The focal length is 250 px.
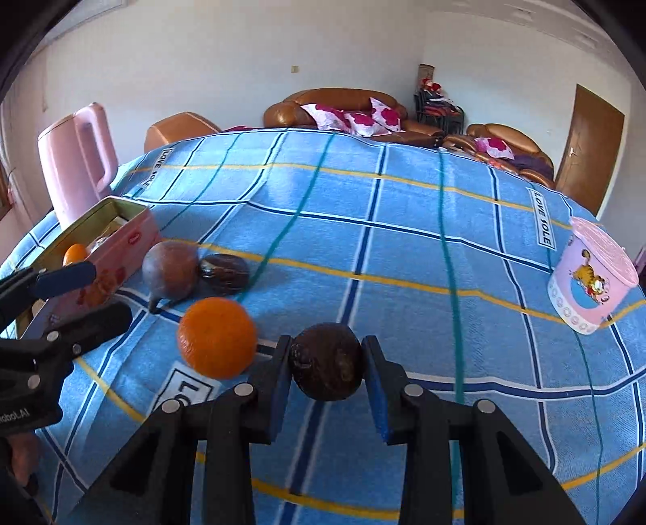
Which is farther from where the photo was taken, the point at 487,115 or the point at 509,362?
the point at 487,115

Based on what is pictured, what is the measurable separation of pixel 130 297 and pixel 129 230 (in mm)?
63

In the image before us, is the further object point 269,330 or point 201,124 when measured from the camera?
point 201,124

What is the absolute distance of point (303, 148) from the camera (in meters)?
0.306

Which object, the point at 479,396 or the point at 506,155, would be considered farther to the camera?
the point at 506,155

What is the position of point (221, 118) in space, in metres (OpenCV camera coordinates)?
(-0.973, -1.487, 1.818)

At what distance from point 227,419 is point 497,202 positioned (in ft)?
1.090

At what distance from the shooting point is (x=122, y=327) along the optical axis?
0.299 feet

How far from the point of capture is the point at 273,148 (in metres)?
0.314

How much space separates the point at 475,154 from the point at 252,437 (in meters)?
3.100

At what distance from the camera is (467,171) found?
0.857 ft

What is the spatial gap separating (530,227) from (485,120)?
12.700ft

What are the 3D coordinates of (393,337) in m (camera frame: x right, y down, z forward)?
(0.043, 0.038, 0.150)

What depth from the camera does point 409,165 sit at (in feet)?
0.907

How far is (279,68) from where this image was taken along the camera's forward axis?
1798 mm

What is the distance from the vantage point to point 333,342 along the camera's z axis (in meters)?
0.104

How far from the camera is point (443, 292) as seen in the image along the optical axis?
0.177 meters

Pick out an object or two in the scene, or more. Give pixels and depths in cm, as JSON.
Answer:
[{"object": "dark brown round fruit", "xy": [327, 366], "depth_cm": 9.8}, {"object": "blue checked tablecloth", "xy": [404, 259], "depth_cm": 20.5}]
